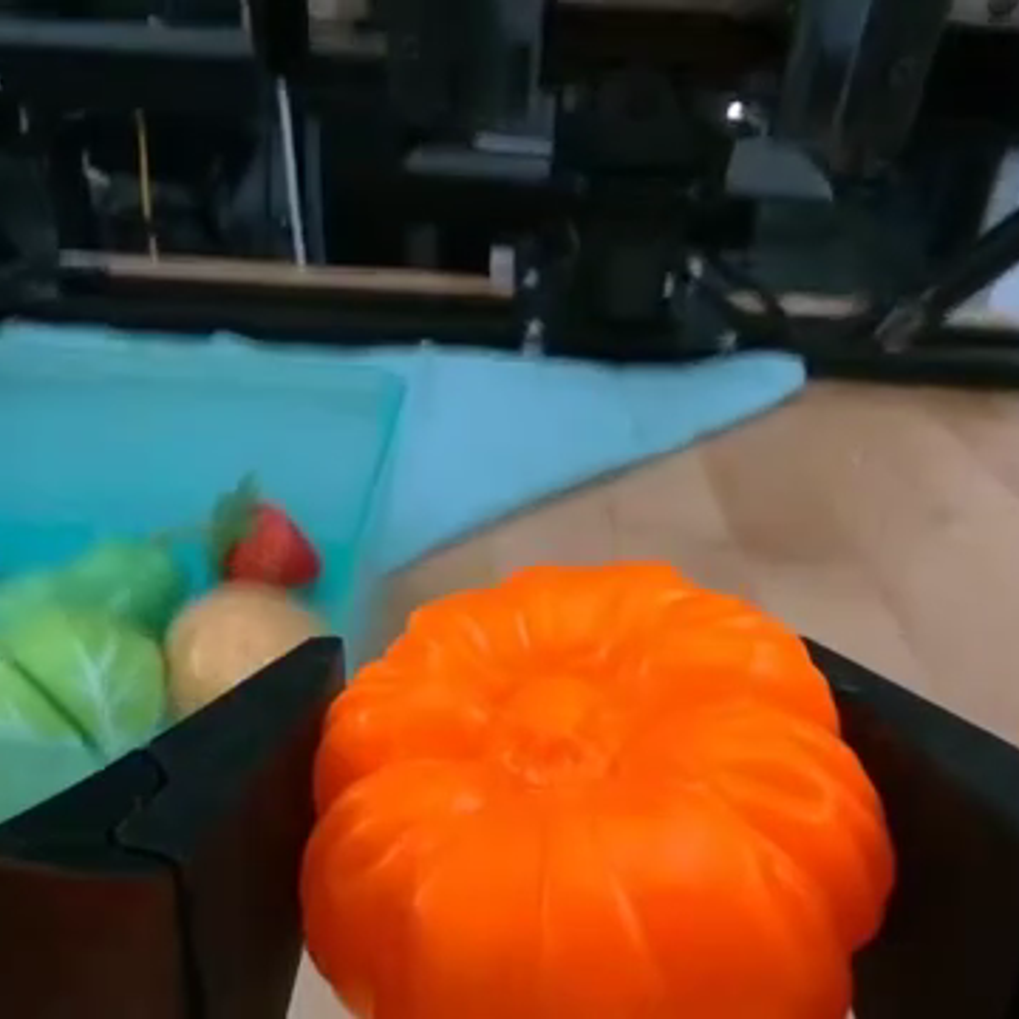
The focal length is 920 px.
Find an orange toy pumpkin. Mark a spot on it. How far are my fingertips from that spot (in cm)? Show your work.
Where the fingertips would meet: pixel (560, 678), depth ~ 11.0 cm
Orange toy pumpkin: pixel (595, 853), depth ~ 6.4 cm
Ahead = object depth - fingertip depth = 6.4 - 11.0 = -4.6 cm
Right of the fingertips ~ -0.2 cm
Down from the fingertips ~ 0.4 cm
Distance = sqrt(ahead**2 + right**2 + down**2) = sqrt((-4.6)**2 + (-0.2)**2 + 0.4**2) = 4.6 cm
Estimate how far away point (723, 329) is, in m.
0.503
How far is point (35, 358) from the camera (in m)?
0.319
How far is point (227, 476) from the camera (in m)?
0.328
